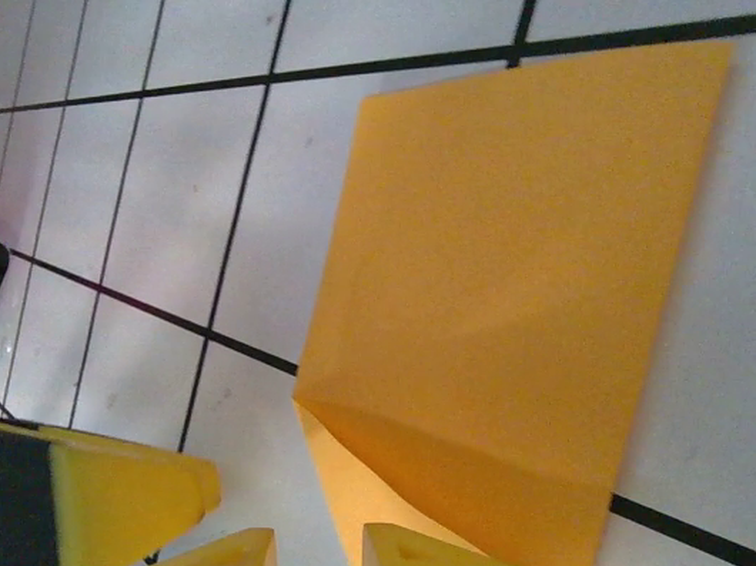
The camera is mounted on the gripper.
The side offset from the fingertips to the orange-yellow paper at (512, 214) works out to 2.0 inches right.
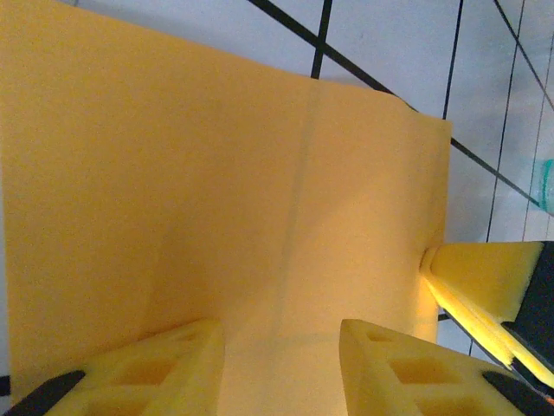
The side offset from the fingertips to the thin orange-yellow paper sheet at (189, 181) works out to 0.9 inches left.
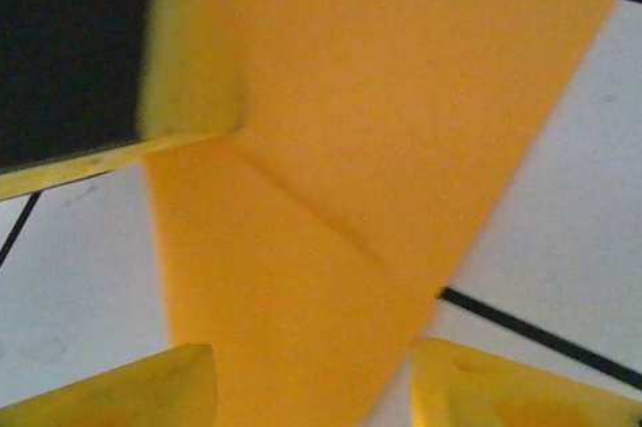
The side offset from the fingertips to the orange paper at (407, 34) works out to 1.3 inches right.
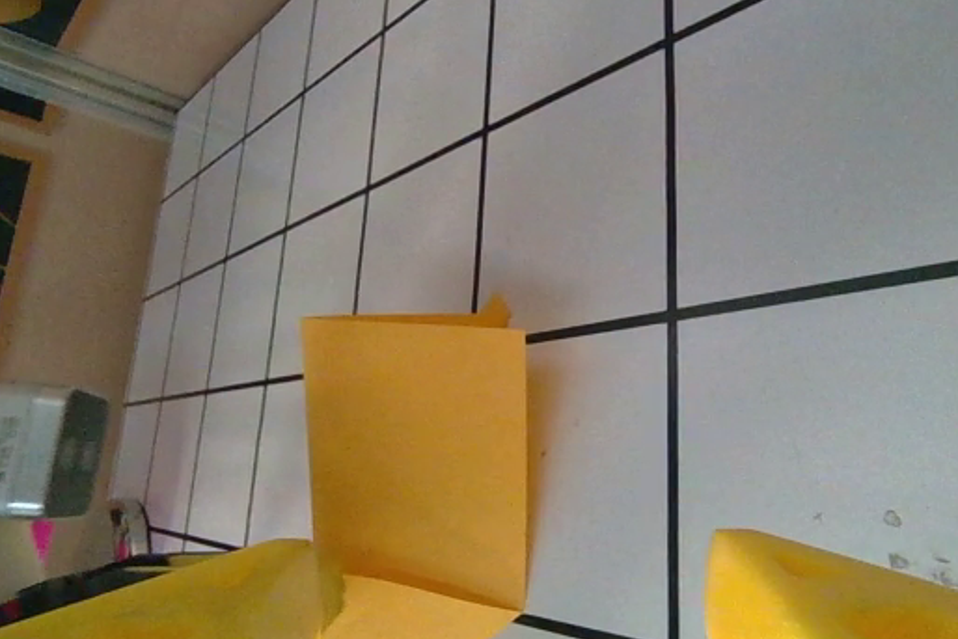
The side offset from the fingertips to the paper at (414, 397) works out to 1.2 inches left.
